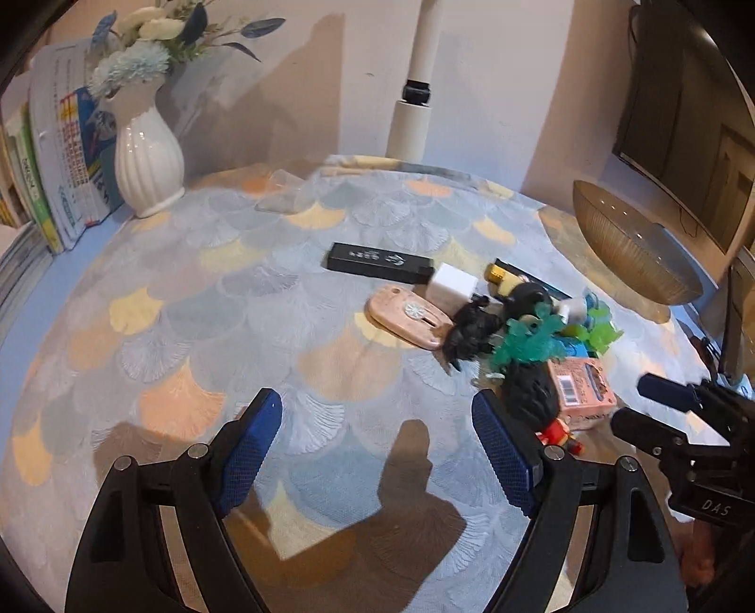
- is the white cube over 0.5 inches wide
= yep
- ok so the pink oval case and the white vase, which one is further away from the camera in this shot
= white vase
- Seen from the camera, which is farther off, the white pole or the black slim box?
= white pole
